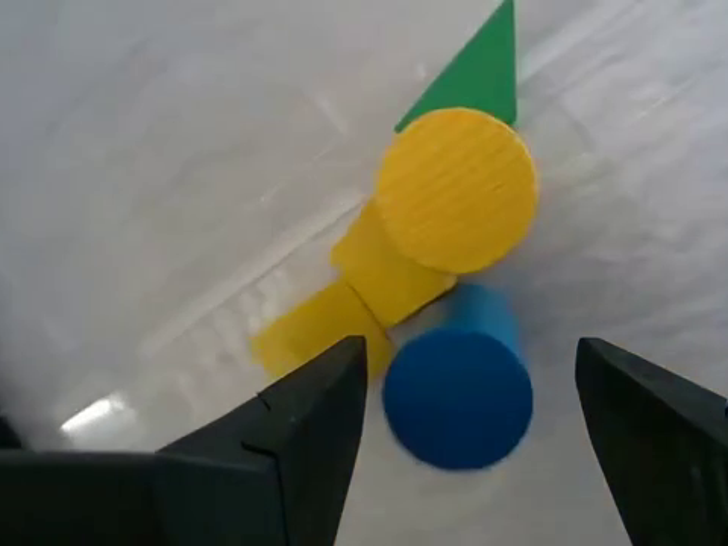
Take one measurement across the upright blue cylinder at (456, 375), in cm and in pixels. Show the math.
Actual span ~ 2.7 cm
Endpoints: (416, 336), (520, 438)
Span in the image = sqrt((520 - 416)**2 + (438 - 336)**2) = 146 px
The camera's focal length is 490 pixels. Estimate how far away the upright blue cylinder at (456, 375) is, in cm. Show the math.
Distance = focal length * actual span / span in the image = 490 * 2.7 / 146 = 9.1 cm
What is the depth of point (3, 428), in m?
0.18
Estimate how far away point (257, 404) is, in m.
0.07
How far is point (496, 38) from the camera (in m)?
0.12
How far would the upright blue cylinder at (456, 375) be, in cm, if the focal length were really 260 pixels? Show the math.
Distance = focal length * actual span / span in the image = 260 * 2.7 / 146 = 4.8 cm
